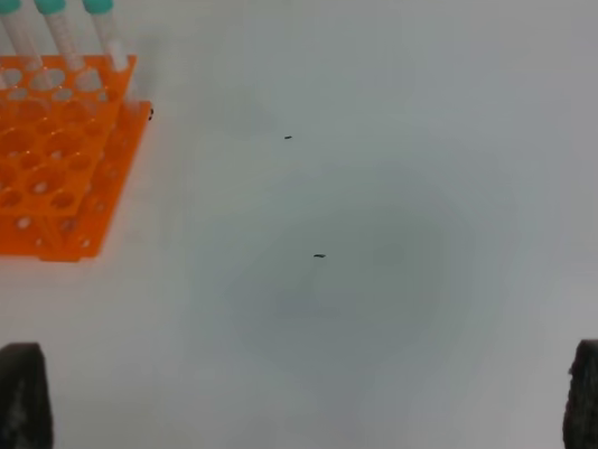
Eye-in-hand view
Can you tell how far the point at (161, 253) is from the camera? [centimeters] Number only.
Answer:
48.5
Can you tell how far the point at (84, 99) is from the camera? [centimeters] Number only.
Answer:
53.1
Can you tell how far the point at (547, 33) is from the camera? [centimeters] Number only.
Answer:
62.5
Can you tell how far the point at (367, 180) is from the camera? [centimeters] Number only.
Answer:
51.8
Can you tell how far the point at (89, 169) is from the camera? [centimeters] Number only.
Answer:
47.5
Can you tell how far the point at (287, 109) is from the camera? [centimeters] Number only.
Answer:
58.4
